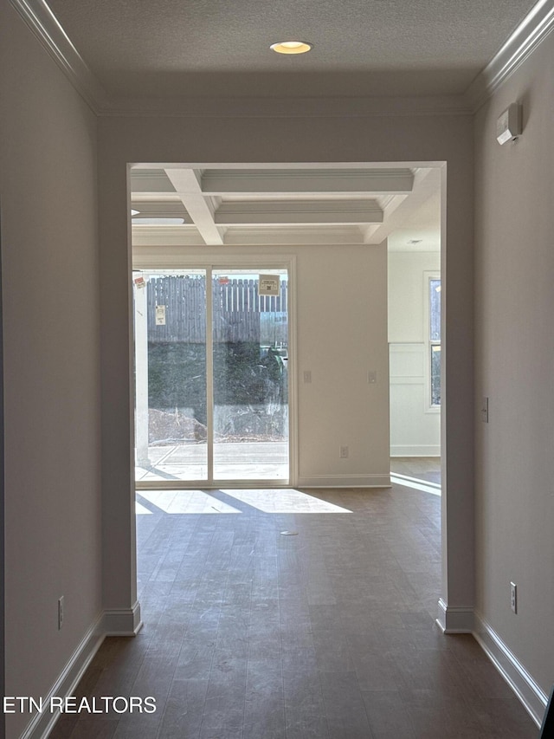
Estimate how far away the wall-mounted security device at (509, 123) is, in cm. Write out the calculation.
Edge pixels: (511, 103), (511, 141)
Real size ≈ 15.4 cm
Size in the image = 141 - 103 = 38 px
Focal length ≈ 740 px
Depth = focal length × real size / size in the image = 740 × 15.4 / 38 = 299.9 cm
